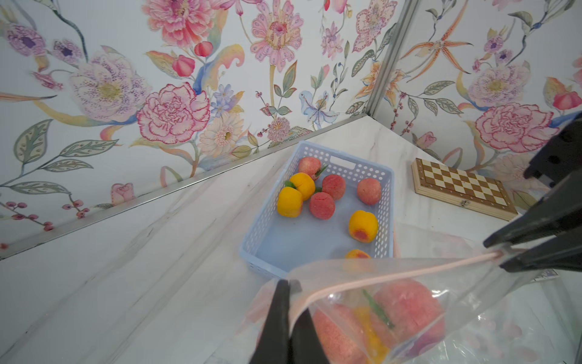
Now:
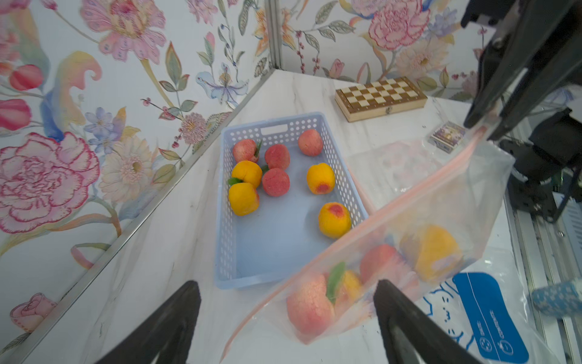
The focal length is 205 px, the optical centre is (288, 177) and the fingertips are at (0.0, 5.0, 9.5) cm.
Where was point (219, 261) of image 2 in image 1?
[249, 236]
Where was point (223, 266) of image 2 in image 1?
[249, 242]
